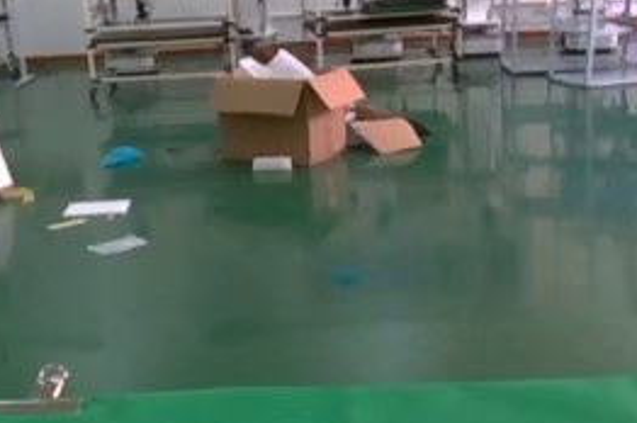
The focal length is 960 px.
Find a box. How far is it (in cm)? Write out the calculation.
Pixel: (268, 117)
Edge pixels: (220, 123), (347, 117)
Span in pixels = √((347 - 220)² + (123 - 117)²) = 127 px
True span ≈ 58.4 cm
Distance from the camera = focal length × true span / span in pixels = 960 × 58.4 / 127 = 441.4 cm
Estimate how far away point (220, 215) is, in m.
3.956
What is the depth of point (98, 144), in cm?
513.2
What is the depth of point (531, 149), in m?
4.877
